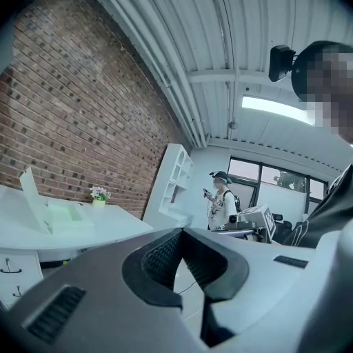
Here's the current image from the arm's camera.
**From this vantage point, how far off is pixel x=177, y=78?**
1151 millimeters

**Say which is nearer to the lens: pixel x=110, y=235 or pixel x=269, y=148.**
pixel x=110, y=235

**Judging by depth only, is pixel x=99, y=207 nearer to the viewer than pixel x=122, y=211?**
yes

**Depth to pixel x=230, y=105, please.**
1600 millimeters

